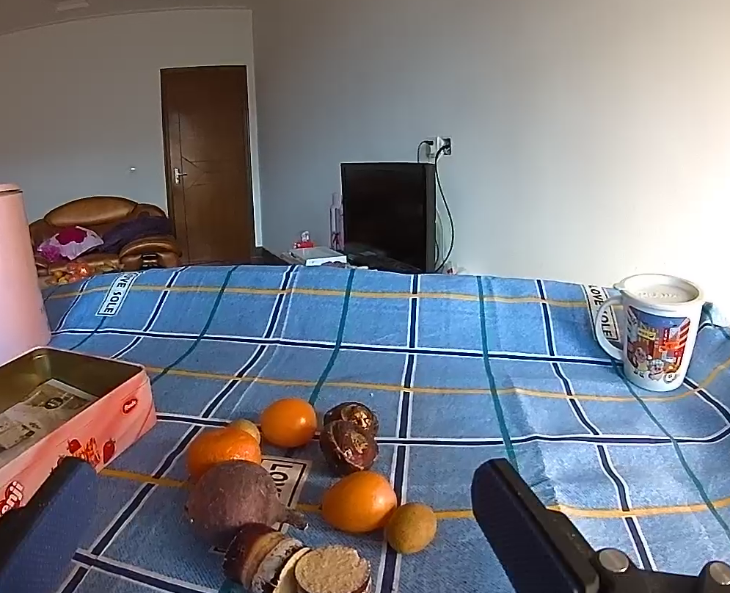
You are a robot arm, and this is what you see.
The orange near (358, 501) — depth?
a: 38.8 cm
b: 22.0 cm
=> b: 22.0 cm
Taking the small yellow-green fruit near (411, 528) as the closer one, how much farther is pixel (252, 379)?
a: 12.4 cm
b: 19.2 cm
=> b: 19.2 cm
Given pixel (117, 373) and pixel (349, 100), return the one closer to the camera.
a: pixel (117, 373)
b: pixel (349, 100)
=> a: pixel (117, 373)
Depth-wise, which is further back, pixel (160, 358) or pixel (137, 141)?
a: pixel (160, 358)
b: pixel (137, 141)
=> b: pixel (137, 141)
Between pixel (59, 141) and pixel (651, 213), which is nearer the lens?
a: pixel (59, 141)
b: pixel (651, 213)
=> b: pixel (651, 213)
